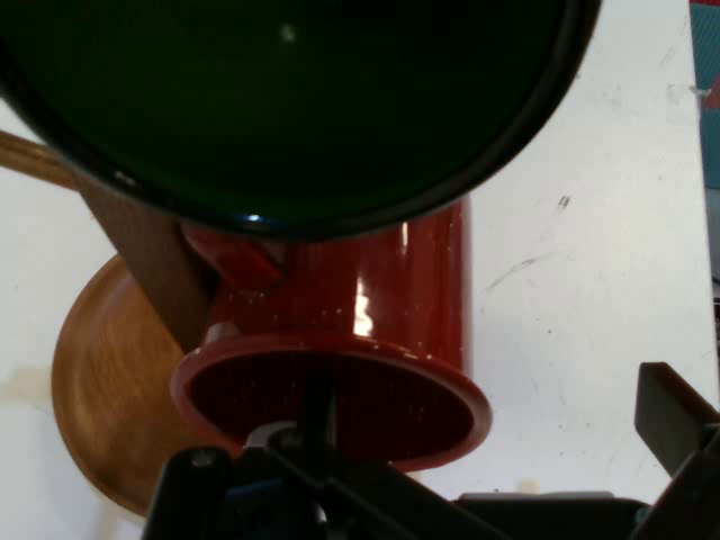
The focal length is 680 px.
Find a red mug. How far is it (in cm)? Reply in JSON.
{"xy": [368, 309], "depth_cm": 18.1}
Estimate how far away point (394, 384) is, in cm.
25.7
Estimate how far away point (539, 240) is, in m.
0.341
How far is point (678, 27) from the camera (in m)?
0.405
